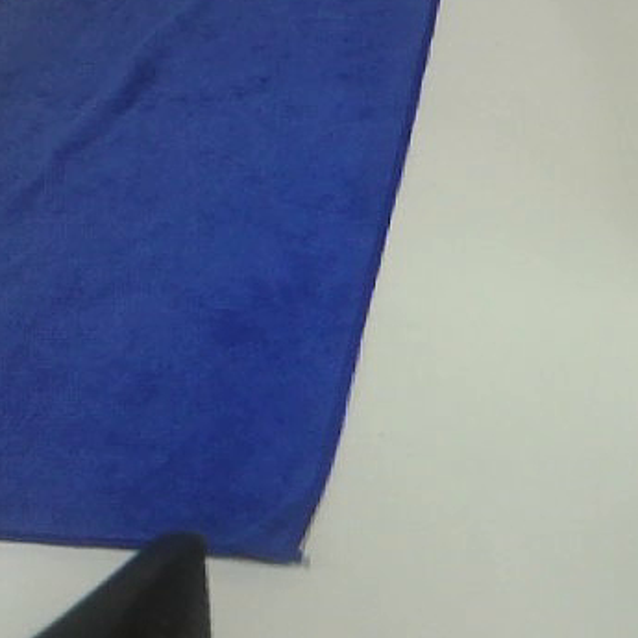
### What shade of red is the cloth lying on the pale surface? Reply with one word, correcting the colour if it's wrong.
Blue

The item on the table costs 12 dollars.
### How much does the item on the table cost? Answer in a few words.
12 dollars

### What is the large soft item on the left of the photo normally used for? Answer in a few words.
Drying or wiping things

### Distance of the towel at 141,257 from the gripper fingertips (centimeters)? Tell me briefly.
40.4 cm, roughly.

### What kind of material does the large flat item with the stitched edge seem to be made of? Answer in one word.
Fabric

